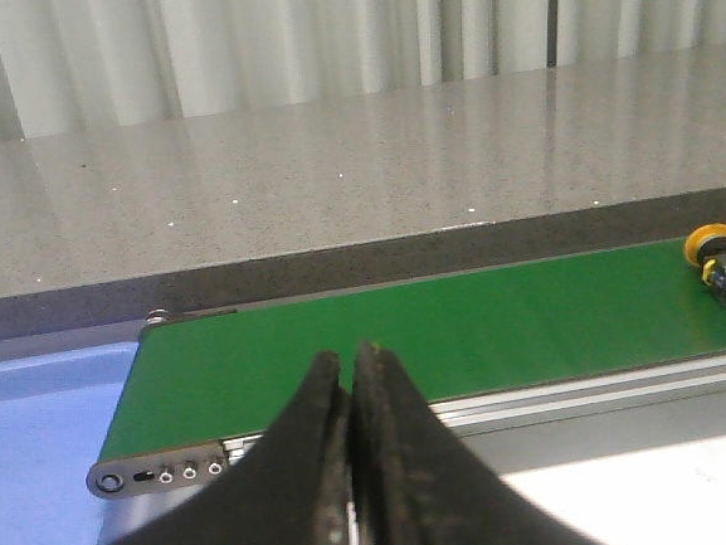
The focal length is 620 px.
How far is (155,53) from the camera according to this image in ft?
3.459

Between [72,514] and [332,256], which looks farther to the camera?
[332,256]

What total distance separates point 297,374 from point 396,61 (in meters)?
0.841

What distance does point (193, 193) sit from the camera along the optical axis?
0.725 metres

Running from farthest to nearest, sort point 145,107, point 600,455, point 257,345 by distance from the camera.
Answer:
1. point 145,107
2. point 257,345
3. point 600,455

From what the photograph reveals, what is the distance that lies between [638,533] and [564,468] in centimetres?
5.9

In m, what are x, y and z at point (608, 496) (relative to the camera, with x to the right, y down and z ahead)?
(0.153, 0.140, 0.395)

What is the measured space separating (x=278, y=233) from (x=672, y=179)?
14.81 inches

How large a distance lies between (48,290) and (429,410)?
0.519 m

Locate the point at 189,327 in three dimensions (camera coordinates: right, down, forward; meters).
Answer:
(-0.139, 0.044, 0.496)

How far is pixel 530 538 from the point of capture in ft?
0.208

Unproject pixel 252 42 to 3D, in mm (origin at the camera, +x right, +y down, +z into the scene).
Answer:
(-192, -400, 1063)

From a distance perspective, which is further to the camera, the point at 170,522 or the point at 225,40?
the point at 225,40

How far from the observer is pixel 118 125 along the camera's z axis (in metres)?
1.101

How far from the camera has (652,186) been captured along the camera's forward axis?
0.578 m

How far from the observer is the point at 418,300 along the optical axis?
0.491 m

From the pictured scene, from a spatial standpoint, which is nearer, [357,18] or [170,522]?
[170,522]

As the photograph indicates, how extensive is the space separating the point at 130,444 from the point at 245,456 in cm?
33.6

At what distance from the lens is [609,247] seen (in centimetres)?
57.6

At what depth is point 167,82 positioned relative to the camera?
108.6 centimetres

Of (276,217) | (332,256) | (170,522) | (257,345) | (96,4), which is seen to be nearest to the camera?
(170,522)

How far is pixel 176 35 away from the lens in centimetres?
103.3

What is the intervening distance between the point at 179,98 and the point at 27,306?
658 millimetres
